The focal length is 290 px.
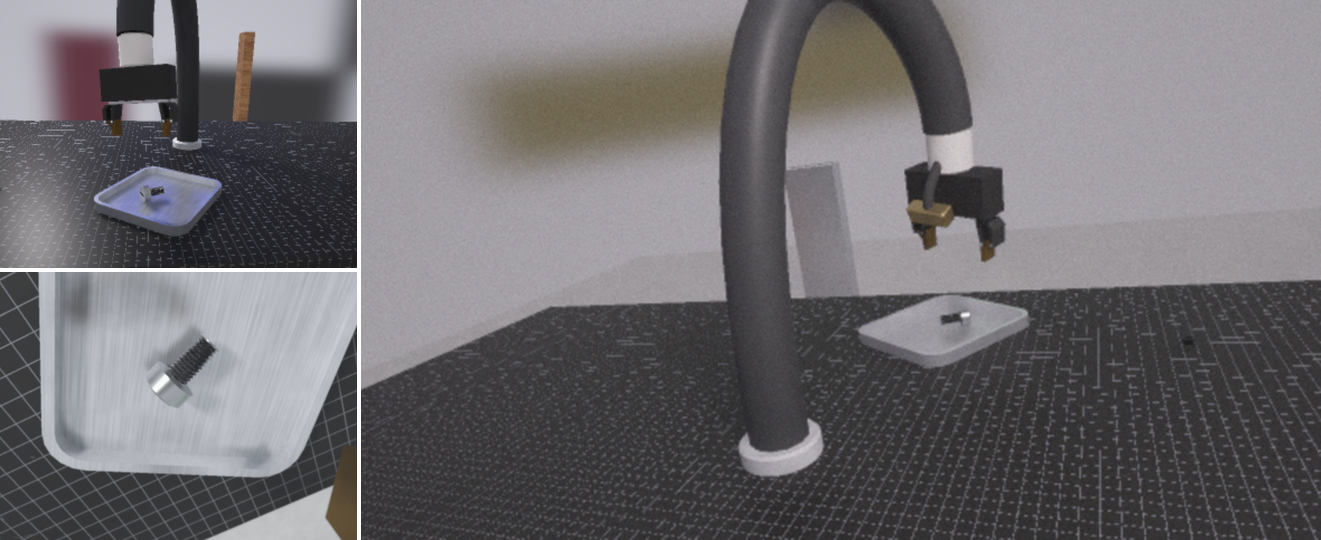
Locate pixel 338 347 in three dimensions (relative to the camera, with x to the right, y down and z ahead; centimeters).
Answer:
(10.4, -3.8, 19.0)

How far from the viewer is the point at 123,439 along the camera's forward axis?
213 millimetres

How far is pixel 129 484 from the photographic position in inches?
9.34

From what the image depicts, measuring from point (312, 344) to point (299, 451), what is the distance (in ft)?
0.268

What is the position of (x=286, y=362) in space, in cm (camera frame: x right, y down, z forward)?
(7.6, -3.1, 20.5)

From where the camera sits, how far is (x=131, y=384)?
0.634 ft

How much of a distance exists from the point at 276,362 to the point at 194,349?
0.067 meters

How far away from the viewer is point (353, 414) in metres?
0.241

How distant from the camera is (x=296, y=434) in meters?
0.223

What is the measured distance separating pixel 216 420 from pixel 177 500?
84 millimetres

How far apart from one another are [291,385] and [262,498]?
115 millimetres

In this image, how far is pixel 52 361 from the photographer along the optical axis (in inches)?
6.44

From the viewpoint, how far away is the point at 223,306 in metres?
0.179

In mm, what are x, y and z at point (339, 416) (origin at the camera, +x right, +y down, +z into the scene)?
(131, 9, 239)

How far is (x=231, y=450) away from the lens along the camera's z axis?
0.233 metres

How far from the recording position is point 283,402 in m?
0.220
